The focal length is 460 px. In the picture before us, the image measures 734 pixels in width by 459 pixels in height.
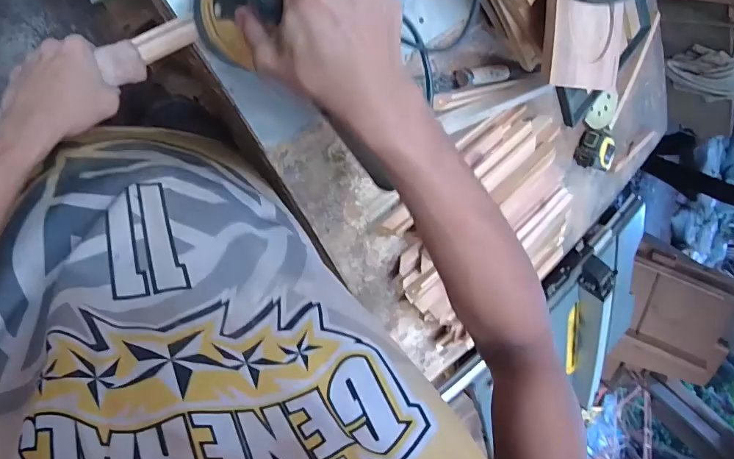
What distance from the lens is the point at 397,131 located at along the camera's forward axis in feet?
0.92

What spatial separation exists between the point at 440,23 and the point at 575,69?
0.572 ft

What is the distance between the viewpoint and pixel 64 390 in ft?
0.59

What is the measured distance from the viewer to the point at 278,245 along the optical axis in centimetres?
33.9

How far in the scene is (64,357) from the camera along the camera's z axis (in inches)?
7.78

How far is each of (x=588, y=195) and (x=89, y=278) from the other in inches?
35.48

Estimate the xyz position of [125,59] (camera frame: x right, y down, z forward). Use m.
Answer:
(-0.195, -0.149, 0.324)

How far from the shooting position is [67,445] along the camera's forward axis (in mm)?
157

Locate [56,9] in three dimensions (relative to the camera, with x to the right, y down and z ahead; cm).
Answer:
(-74.0, -58.1, 84.6)

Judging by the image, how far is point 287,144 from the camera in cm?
47.4

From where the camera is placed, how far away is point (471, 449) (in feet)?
0.77

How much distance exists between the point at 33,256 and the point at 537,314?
1.358 ft

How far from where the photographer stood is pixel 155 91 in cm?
96.6

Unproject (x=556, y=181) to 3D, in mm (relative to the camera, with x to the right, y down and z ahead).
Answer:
(296, -74, 654)

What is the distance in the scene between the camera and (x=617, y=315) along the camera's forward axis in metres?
1.23
